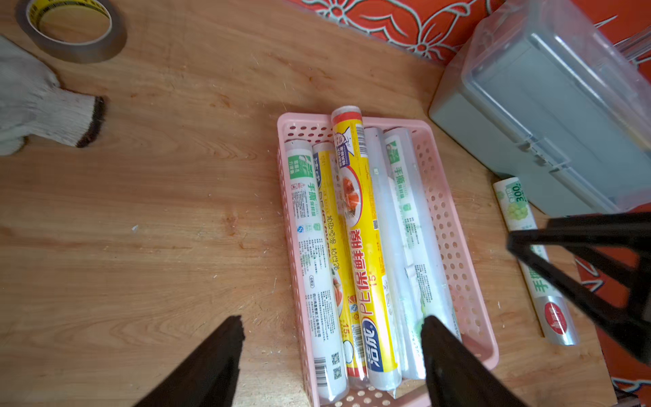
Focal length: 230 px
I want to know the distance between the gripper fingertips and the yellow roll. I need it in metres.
0.178 m
